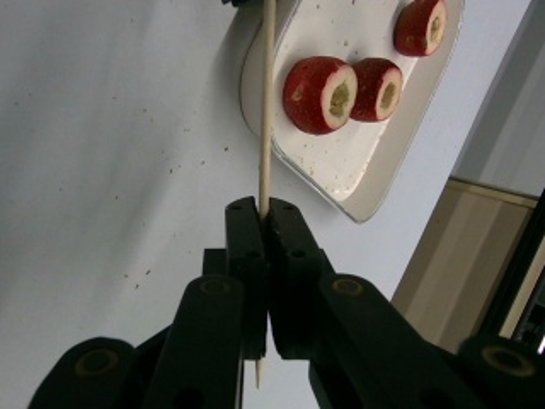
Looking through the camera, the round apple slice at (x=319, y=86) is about 139 mm away.
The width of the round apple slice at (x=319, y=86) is 31 mm.
